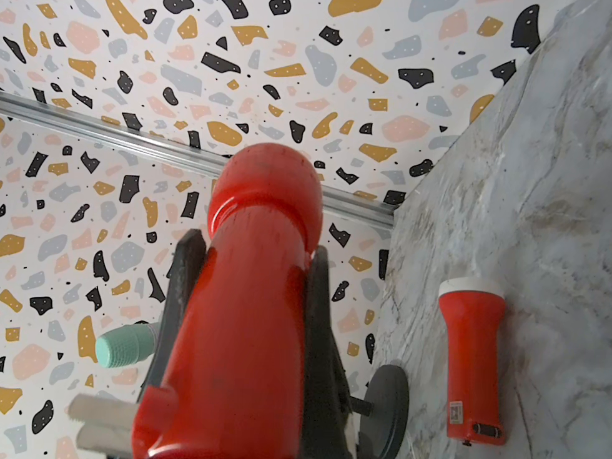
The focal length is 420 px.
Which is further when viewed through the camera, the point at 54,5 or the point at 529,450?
the point at 54,5

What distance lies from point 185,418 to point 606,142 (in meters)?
0.344

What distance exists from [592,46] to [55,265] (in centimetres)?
76.9

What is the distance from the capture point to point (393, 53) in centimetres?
54.3

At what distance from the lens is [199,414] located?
88 millimetres

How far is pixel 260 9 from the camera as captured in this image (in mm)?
519

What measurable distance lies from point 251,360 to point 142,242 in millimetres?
703

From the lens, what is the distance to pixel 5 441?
583 millimetres

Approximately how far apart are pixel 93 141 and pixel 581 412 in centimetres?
81.3

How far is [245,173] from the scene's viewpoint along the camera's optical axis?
15.7 centimetres

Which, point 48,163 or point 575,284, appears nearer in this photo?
point 575,284

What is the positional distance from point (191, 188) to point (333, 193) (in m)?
0.270

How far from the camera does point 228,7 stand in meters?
0.523

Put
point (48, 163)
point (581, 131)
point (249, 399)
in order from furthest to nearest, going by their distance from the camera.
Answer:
1. point (48, 163)
2. point (581, 131)
3. point (249, 399)

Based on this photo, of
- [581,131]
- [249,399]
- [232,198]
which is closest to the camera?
[249,399]

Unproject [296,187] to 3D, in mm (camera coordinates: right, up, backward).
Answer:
(-5, 15, -159)

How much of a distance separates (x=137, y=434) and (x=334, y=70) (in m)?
0.553

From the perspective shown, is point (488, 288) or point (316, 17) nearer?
point (488, 288)

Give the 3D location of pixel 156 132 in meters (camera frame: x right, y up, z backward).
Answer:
(-0.289, 0.174, -0.767)

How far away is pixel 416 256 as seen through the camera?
61.0cm

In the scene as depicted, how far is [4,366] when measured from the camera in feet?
2.039

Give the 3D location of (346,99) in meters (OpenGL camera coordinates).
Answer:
(0.050, 0.171, -0.622)

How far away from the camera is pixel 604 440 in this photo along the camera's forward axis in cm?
25.9
